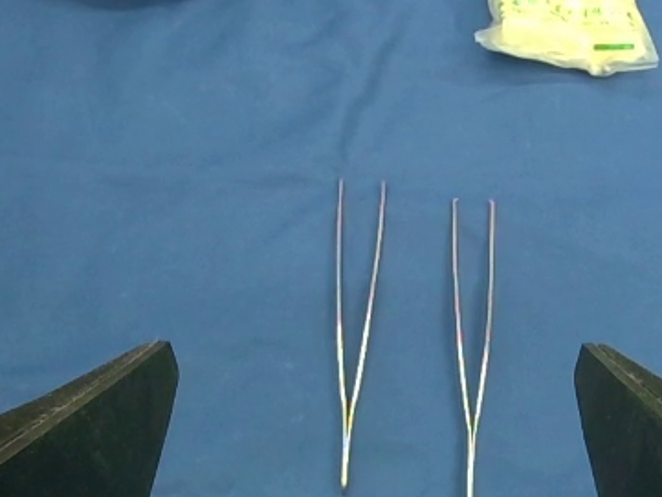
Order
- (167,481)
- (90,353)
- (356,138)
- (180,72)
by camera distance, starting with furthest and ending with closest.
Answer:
(180,72)
(356,138)
(90,353)
(167,481)

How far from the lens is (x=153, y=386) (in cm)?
14.1

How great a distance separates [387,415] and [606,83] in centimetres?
19.2

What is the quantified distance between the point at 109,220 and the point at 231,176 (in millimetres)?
59

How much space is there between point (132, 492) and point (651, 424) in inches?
3.53

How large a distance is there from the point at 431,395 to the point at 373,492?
0.151ft

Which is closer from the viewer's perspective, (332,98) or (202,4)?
(332,98)

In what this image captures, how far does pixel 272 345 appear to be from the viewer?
31.1 centimetres

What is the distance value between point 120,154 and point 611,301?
0.237 metres

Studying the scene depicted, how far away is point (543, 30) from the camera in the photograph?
32.9cm

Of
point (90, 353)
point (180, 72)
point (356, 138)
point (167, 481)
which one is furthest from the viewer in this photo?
point (180, 72)

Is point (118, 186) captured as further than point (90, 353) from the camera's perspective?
Yes

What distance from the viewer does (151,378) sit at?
0.141 m

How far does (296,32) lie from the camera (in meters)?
0.368

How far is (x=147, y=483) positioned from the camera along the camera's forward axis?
5.46 inches

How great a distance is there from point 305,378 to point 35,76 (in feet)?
0.678

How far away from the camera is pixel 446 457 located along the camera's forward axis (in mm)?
288

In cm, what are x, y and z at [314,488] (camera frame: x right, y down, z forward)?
(-0.6, 9.7, 28.9)

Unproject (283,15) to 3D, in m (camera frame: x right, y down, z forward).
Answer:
(-0.023, -0.118, 0.372)

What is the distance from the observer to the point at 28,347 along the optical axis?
0.322 m

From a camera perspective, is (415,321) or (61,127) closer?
(415,321)

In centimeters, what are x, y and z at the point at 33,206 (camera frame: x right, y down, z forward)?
(-13.6, -1.9, 34.7)

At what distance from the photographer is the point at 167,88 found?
0.363 m
